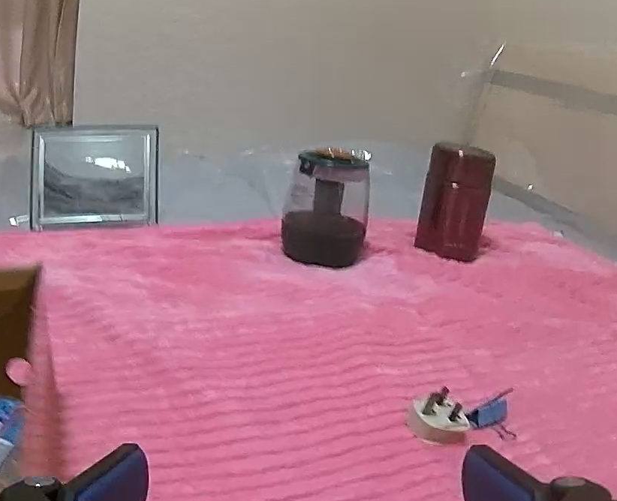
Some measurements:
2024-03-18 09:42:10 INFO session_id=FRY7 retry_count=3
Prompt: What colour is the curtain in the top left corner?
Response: The curtain is a brownish beige.

Prompt: the point at (7, 233) or the pink blanket at (290, 320) nearer to camera
Response: The pink blanket at (290, 320)

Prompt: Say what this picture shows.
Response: It shows a surface covered with a pink fabric, with a plug, a binder clip, a dark red canister, a clear container with a dark base and a silver frame on or near it.

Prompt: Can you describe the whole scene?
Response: A fluffy pink cloth covers a wide surface in front of a pale wall. A silver frame, a clear container with a dark base and a dark red canister stand towards the back, while a plug and a blue binder clip lie nearer the front. Part of a box is visible at the left edge, and gripper tips show at the bottom.

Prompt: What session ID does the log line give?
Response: The session ID is FRY7.

Prompt: Please compute the straight-line distance between the pink blanket at (290, 320) and the dark red canister at (454, 200). Answer in cm.
Response: 40.5cm

Prompt: camera to the dark red canister at (454, 200) distance pls
Answer in cm.
Response: 88.5cm

